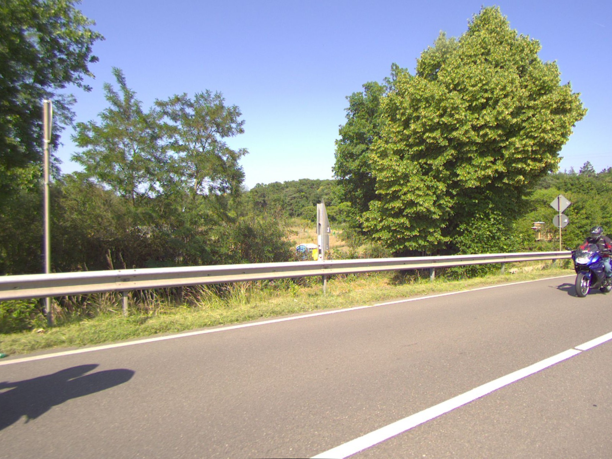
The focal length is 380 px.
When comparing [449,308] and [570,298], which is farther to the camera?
[570,298]

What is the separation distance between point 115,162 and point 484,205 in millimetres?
14840

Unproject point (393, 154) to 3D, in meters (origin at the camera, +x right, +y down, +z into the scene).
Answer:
(3.73, -3.08, 16.27)

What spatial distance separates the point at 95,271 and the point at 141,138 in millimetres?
10509

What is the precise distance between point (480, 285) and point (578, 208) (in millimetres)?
34086

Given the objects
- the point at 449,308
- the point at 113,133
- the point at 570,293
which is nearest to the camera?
the point at 449,308

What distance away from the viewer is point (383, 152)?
641 inches

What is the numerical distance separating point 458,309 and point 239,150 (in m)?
10.2

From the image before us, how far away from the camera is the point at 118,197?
50.2ft

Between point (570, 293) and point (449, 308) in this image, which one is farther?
point (570, 293)

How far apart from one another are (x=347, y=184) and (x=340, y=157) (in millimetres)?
2839

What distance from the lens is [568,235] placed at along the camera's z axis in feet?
121

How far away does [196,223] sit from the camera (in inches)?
669

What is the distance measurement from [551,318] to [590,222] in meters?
38.2

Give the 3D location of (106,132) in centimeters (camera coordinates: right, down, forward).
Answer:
(-737, -343, 1376)

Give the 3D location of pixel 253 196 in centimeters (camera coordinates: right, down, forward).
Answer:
(-280, -169, 1975)

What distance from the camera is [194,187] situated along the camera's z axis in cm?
1622

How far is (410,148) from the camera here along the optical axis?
50.3ft

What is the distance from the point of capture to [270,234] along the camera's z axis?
1820cm

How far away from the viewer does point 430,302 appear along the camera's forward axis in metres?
7.85

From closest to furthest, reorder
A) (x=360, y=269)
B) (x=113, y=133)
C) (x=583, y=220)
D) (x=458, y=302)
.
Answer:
(x=458, y=302) → (x=360, y=269) → (x=113, y=133) → (x=583, y=220)

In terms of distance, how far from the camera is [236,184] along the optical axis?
1583 centimetres

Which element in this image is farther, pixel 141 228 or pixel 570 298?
pixel 141 228
